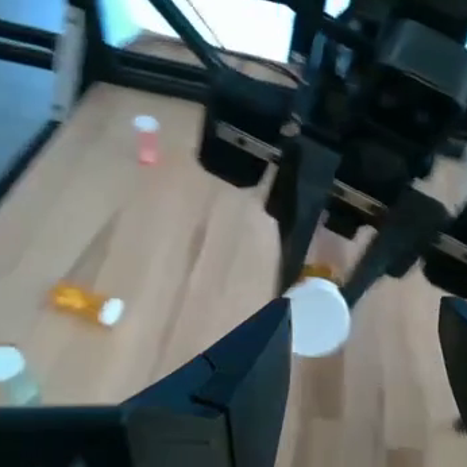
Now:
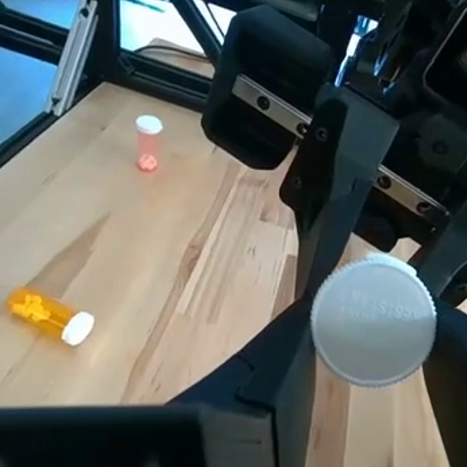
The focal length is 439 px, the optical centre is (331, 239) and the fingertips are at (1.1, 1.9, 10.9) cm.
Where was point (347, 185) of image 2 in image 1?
[307, 207]
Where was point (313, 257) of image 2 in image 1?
[287, 261]
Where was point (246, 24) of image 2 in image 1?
[219, 92]
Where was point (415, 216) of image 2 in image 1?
[366, 213]
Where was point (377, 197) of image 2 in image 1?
[337, 202]
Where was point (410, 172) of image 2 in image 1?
[359, 182]
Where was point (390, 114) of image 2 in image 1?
[335, 146]
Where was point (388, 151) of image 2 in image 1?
[335, 175]
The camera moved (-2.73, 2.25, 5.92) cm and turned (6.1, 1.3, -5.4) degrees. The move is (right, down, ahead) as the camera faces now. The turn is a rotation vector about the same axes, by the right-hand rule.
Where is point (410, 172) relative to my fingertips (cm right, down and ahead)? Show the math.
In image 1: (359, 182)
Lens distortion: small
Without the rotation = (359, 182) rotated by (-6.1, -1.3, 5.4) degrees = (352, 231)
Disparity in y = 231 - 172 = 59 px
Pixels from centre = 231 - 239 = -8 px
Depth = (focal length * move down - pixels from centre * move ahead) / disparity = (439 * 2.25 - (-8) * 5.92) / 59 = (987.75 - (-47.36)) / 59 = 1035.11 / 59 = 17.5 cm
Right of the camera = (x - centre x) * depth / focal length = (410 - 331) * 17.5 / 439 = 3.1 cm
Down from the camera = (y - centre y) * depth / focal length = (172 - 239) * 17.5 / 439 = -2.7 cm
From the fingertips = (right, down, depth) - fingertips = (3.1, -2.7, 17.5) - (1.1, 1.9, 10.9) = (2.0, -4.6, 6.6) cm
Would the fingertips close on that exact spot? no
